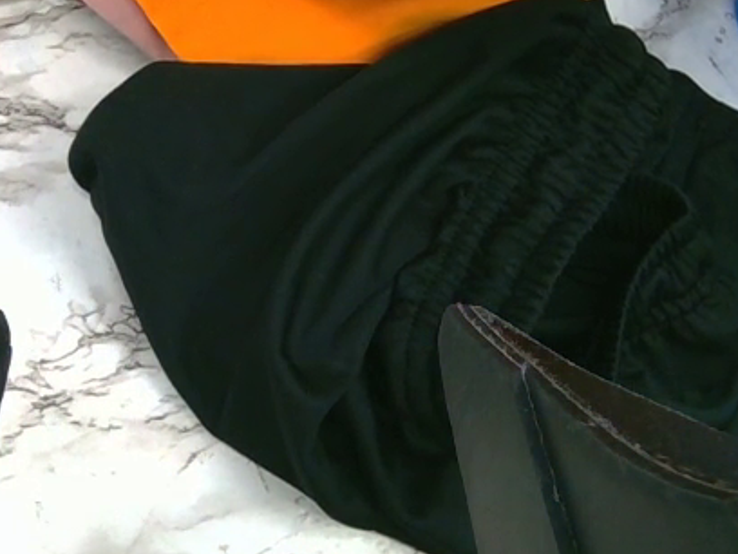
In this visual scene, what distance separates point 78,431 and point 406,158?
0.526ft

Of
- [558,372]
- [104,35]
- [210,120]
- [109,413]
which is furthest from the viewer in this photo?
[104,35]

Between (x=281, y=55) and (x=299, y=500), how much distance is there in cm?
17.6

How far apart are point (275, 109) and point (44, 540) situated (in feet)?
0.58

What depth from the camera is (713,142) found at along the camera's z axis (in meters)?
0.42

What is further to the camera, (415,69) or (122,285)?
(122,285)

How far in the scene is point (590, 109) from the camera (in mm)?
290

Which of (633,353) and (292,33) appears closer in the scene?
(292,33)

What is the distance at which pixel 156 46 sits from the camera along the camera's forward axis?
298mm

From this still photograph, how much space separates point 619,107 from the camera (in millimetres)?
292

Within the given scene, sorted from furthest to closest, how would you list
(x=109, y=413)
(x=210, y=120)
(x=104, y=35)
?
(x=104, y=35) → (x=109, y=413) → (x=210, y=120)

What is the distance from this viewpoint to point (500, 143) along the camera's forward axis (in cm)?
28.8

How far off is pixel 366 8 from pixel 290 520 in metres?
0.20

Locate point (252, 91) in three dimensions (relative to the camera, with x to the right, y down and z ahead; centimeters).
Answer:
(-4.2, -6.7, 27.5)

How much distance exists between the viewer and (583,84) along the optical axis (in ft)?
0.94

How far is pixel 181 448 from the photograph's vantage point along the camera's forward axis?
0.30 metres

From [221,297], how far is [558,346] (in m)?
0.13

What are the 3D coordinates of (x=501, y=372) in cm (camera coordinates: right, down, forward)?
(1.9, 1.4, 11.8)

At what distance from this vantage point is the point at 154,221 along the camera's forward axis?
0.27 meters

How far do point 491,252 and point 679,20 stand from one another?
24.3 cm

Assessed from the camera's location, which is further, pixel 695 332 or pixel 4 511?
pixel 695 332

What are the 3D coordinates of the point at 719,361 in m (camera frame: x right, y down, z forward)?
(0.144, 0.034, 0.350)

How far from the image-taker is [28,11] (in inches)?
12.40
